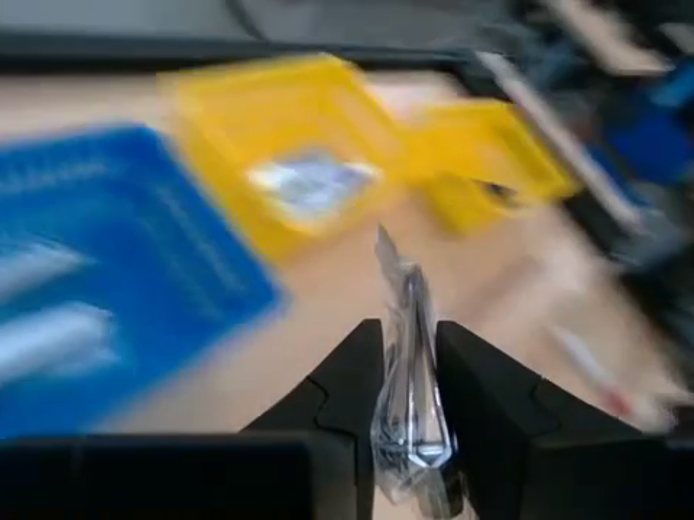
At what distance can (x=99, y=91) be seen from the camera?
0.973ft

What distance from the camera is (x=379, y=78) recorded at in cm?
47.7

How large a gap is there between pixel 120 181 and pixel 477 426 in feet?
0.73

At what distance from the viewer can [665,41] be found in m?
2.01

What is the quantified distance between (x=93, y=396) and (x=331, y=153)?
219mm

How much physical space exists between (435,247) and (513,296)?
0.273ft

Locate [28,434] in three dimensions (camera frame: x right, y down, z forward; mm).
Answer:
(-122, 67, 182)

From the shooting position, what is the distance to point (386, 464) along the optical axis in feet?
0.25

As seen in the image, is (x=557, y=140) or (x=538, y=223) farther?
(x=557, y=140)

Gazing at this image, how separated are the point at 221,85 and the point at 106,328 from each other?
0.15 metres

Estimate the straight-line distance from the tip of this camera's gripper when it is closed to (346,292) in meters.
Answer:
0.20

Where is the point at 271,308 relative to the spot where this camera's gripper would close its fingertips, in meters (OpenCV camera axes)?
(-0.048, 0.001, 0.096)

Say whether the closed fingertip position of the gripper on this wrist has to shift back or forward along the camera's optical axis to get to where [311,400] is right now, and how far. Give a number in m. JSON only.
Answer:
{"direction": "back", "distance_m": 0.040}

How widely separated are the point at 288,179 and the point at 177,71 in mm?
122

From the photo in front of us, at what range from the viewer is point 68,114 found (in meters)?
0.28

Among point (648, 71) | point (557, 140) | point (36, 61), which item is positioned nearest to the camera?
point (36, 61)

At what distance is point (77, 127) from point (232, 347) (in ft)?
0.51

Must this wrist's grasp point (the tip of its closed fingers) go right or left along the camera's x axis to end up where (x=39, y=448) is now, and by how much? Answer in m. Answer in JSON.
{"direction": "left", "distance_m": 0.039}

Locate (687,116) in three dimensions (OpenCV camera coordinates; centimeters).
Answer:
(181.4, -76.6, 239.4)

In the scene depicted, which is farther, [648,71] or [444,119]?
[648,71]

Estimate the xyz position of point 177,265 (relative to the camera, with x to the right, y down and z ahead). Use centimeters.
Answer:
(-8.7, 0.3, 24.3)

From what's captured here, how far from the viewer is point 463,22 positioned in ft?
8.25

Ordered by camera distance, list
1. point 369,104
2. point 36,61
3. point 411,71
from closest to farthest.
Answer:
point 36,61 → point 369,104 → point 411,71

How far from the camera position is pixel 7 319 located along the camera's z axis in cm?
20.3

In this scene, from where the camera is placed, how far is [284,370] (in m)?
0.26

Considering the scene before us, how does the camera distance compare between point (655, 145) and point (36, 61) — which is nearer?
point (36, 61)

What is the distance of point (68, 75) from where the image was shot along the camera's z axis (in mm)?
291
